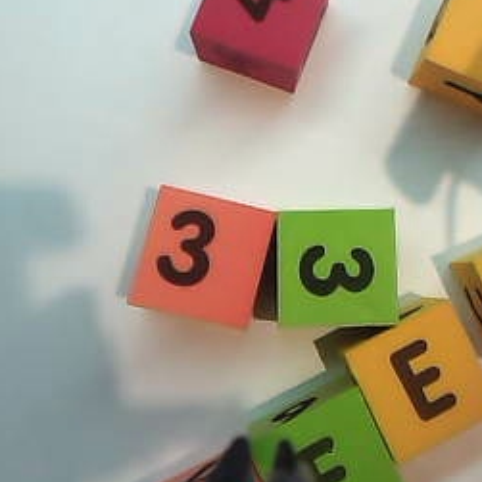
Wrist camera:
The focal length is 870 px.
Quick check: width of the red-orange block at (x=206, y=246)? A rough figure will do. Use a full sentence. The width across the red-orange block at (x=206, y=246) works out to 48mm.
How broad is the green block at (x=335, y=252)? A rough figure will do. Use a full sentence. The true width of the green block at (x=335, y=252) is 49mm.
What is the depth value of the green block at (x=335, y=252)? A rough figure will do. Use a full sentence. By my estimate, the green block at (x=335, y=252) is 367mm from the camera.
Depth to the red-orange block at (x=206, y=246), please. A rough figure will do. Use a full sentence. From where the picture was taken, the red-orange block at (x=206, y=246) is about 363mm away.
